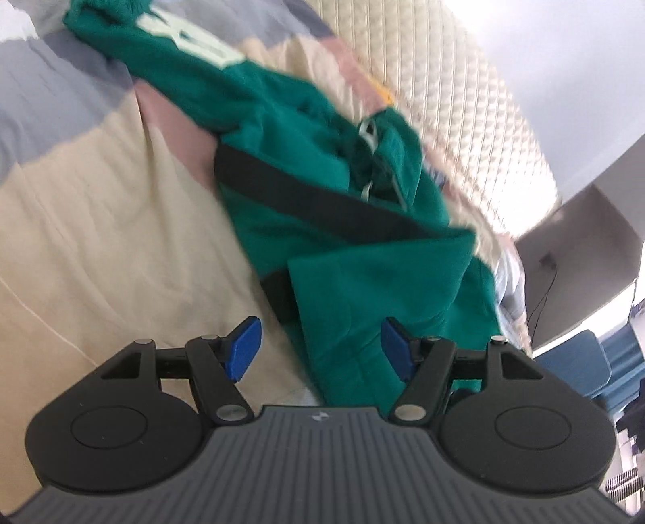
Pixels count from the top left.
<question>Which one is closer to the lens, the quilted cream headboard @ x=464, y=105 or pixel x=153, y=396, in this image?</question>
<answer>Pixel x=153, y=396.</answer>
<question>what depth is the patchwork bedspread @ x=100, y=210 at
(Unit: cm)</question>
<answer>Approximately 15.6 cm.</answer>
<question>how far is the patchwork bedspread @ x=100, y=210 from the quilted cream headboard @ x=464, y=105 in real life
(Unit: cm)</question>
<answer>Approximately 110.7 cm.</answer>
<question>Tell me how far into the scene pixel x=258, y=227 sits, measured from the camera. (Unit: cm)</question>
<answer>Approximately 22.1 cm.</answer>
